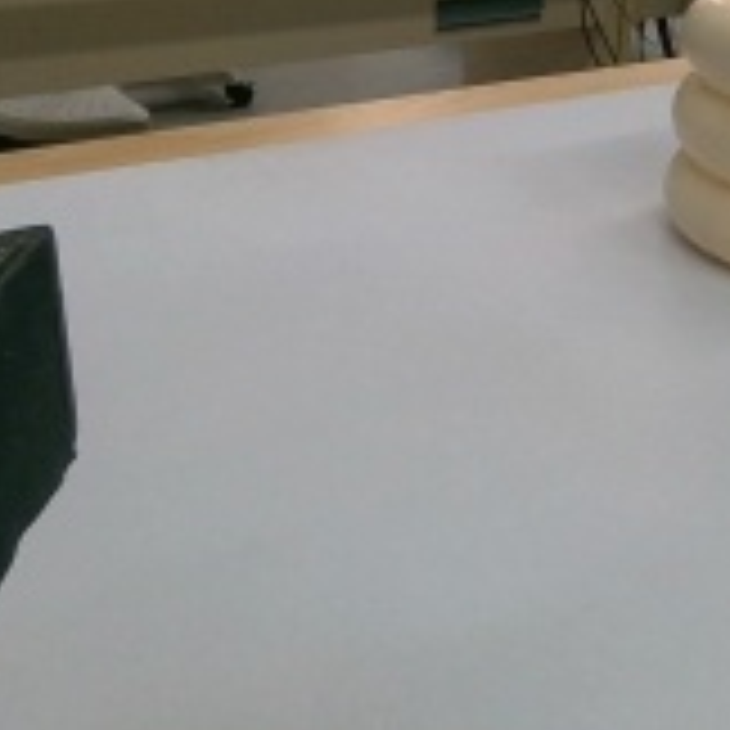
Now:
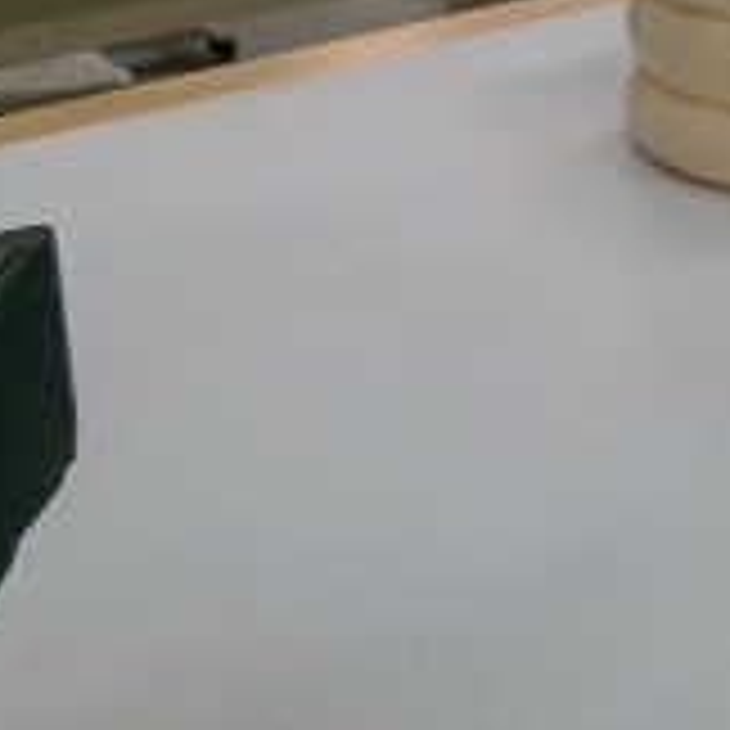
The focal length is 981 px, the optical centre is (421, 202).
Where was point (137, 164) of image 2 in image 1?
[181, 207]
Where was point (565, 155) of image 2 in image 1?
[601, 232]
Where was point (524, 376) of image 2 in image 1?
[563, 448]
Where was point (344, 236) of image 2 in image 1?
[385, 295]
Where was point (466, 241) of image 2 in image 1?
[505, 309]
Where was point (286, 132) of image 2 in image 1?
[327, 188]
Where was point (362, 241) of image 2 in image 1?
[403, 301]
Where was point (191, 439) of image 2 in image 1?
[235, 484]
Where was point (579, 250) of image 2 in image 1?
[615, 327]
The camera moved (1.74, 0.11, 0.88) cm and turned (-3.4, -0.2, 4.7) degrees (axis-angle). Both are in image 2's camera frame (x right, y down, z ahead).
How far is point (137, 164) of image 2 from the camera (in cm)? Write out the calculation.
Match in image 1: (181, 207)
Lens distortion: small
With the camera's turn undone = (181, 207) rotated by (3.4, 0.2, -4.7) degrees = (183, 168)
Disparity in x = 183 - 137 = 46 px
Pixels from centre = 183 - 421 = -238 px
Depth = (focal length · move right - pixels from centre · move ahead) / disparity = (981 · 1.74 - (-238) · 0.88) / 46 = (1706.94 - (-209.44)) / 46 = 1916.38 / 46 = 41.7 cm
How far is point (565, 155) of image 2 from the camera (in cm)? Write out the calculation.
Match in image 1: (601, 232)
Lens distortion: small
With the camera's turn undone = (601, 232) rotated by (3.4, 0.2, -4.7) degrees = (604, 159)
Disparity in x = 604 - 565 = 39 px
Pixels from centre = 604 - 421 = 183 px
Depth = (focal length · move right - pixels from centre · move ahead) / disparity = (981 · 1.74 - 183 · 0.88) / 39 = (1706.94 - 161.04) / 39 = 1545.9 / 39 = 39.6 cm
